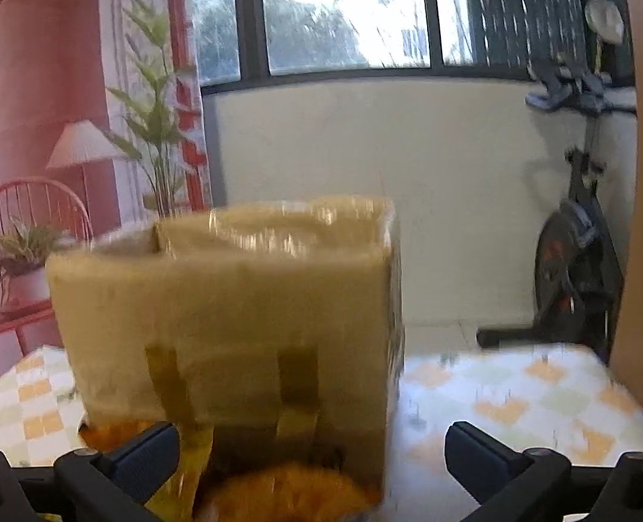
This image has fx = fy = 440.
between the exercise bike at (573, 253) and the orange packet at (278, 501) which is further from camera The exercise bike
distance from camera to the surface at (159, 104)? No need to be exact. 4 feet
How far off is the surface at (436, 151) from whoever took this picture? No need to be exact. 5 feet
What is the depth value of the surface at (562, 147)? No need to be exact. 5 feet
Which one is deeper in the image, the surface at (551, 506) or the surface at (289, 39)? The surface at (289, 39)
